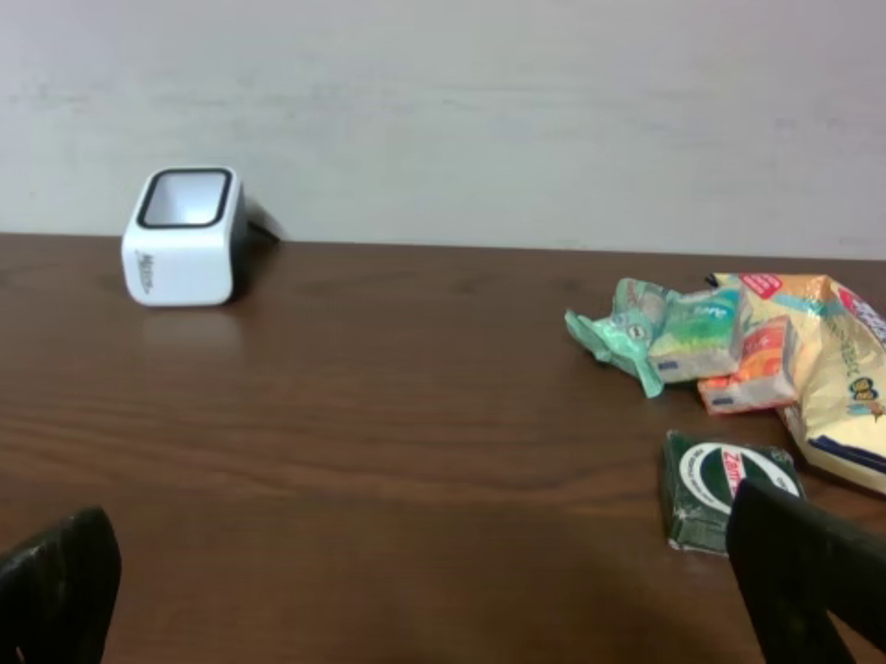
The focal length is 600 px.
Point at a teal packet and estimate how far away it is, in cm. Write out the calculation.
Pixel: (617, 338)
Opposite edges: (569, 328), (651, 339)
Apparent size = √((651 - 569)² + (339 - 328)²) = 83 px
Physical size ≈ 5.7 cm
Depth = focal length × physical size / apparent size = 600 × 5.7 / 83 = 41.2 cm
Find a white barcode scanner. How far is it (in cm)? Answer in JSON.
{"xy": [185, 233], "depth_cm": 48.0}
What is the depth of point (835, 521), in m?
0.074
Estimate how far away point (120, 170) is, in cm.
60.9
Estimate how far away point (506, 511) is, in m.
0.318
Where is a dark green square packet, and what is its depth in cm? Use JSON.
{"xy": [706, 463], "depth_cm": 31.6}
